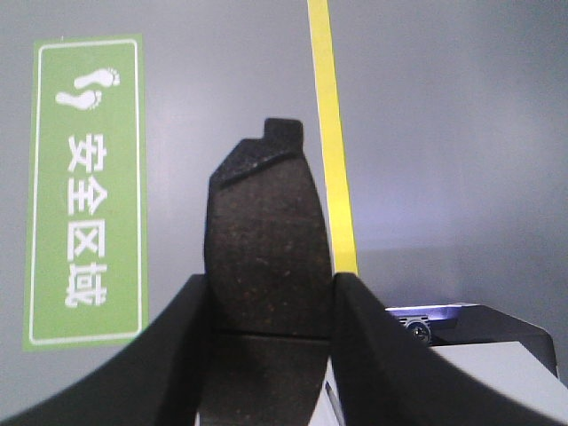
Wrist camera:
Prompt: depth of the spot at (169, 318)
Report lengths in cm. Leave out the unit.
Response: 10

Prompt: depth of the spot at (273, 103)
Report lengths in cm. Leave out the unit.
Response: 113

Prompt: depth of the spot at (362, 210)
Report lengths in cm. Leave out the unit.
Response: 109

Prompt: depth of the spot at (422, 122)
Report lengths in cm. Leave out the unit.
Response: 112

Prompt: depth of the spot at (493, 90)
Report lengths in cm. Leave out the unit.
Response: 113

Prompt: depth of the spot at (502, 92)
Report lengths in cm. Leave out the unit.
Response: 112

